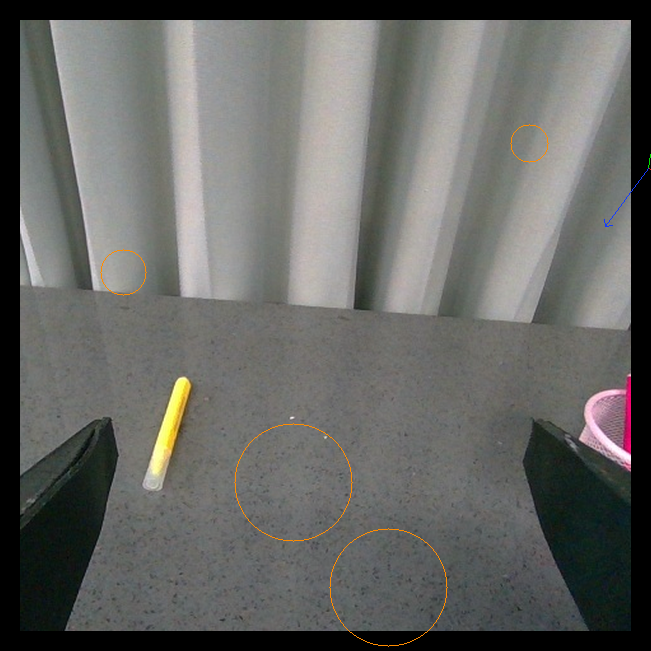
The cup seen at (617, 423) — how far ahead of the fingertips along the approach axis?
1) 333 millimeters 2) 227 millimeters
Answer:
2) 227 millimeters
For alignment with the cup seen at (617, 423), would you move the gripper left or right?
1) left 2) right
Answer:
2) right
